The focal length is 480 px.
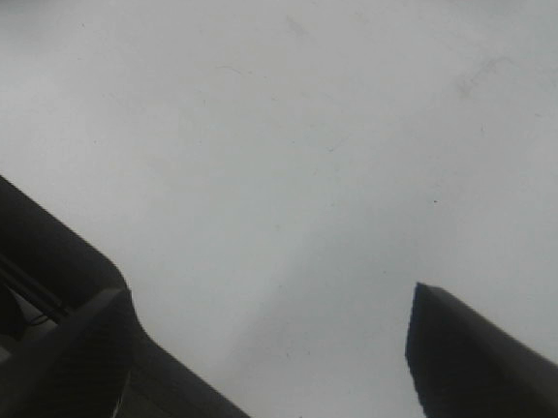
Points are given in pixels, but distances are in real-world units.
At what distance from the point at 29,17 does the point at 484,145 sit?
0.364 metres

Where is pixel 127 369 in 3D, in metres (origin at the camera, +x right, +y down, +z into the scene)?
(-0.036, 0.038, 0.116)

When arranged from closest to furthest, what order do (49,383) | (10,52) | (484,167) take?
(49,383) → (10,52) → (484,167)

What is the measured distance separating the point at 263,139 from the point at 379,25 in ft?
0.452

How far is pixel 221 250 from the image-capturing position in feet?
1.167

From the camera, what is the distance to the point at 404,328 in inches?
14.60

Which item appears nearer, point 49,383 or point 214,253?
point 49,383

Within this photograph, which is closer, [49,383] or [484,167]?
[49,383]

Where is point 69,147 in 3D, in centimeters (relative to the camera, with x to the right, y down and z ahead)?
(-15.1, -4.4, 34.6)

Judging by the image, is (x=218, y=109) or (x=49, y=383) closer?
(x=49, y=383)

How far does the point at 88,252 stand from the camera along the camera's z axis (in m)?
0.345

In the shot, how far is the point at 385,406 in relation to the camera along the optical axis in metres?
0.362

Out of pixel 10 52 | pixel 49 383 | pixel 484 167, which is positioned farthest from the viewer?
pixel 484 167

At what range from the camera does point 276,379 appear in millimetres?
352

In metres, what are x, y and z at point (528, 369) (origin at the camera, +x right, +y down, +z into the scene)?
(0.041, 0.026, 0.082)

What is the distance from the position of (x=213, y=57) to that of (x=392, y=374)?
0.902ft

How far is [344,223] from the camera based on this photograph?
37.2 cm

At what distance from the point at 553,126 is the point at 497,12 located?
10.8 cm

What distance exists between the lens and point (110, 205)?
347 millimetres

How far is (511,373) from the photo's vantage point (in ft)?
0.263

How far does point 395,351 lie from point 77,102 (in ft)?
0.978

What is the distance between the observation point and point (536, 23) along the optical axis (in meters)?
0.419
